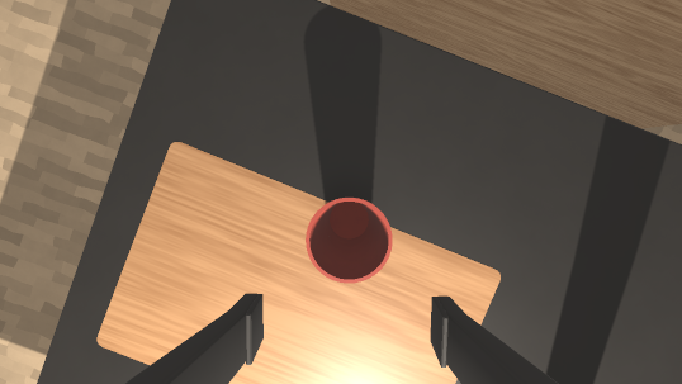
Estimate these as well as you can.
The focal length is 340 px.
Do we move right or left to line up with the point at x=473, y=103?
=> Right
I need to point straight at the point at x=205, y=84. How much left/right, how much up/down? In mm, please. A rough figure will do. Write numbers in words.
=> One hundred forty-eight millimetres to the left; one hundred forty-four millimetres up
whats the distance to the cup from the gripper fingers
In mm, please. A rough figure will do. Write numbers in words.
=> One hundred ninety-eight millimetres
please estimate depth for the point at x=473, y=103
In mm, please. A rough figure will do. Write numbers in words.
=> Three hundred fifty-five millimetres
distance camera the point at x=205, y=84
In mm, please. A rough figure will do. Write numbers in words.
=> Three hundred fifty-two millimetres
